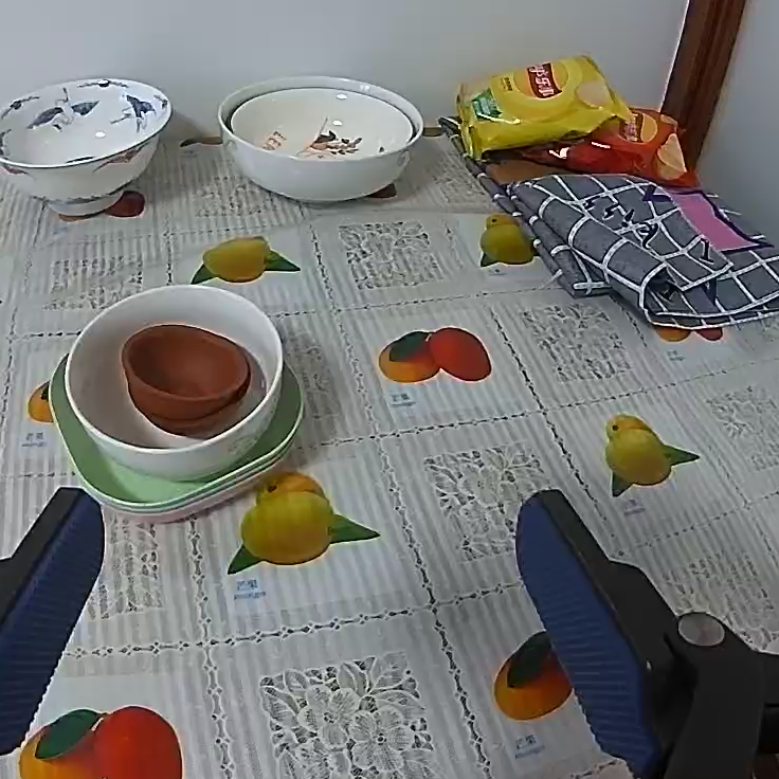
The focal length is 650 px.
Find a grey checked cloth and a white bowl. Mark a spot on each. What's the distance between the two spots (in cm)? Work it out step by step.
Grey checked cloth: pixel (629, 243), depth: about 47.5 cm
White bowl: pixel (100, 401), depth: about 34.6 cm
Difference across the image: about 38.6 cm
Depth difference = 47.5 - 34.6 = 12.9 cm
Straight-line distance = sqrt(difference across the image^2 + depth difference^2) = sqrt(38.6^2 + 12.9^2) = 40.7 cm
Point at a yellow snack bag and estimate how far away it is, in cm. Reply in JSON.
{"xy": [559, 100], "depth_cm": 61.5}
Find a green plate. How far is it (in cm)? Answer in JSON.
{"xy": [123, 487], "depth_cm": 33.3}
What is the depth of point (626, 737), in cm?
6.7
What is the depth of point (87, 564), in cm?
10.7
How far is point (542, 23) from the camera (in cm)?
67.9
